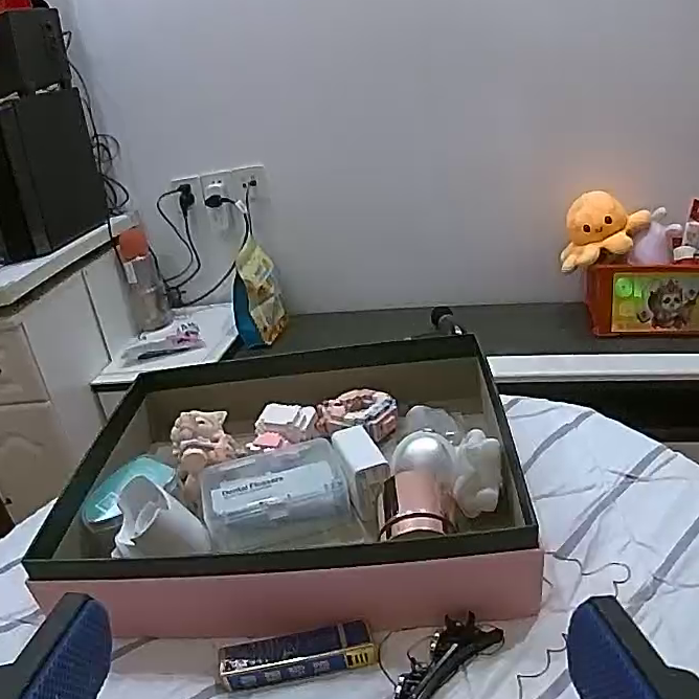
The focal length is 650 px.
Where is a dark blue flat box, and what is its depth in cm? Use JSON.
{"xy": [298, 654], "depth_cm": 30.7}
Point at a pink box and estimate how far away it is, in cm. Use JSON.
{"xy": [285, 588], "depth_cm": 31.6}
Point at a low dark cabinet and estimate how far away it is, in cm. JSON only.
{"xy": [639, 363], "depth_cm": 113.6}
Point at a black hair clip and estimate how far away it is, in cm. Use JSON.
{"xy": [431, 682], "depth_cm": 28.6}
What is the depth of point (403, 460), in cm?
38.5
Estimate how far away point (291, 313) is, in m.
1.616
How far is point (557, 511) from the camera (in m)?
0.378
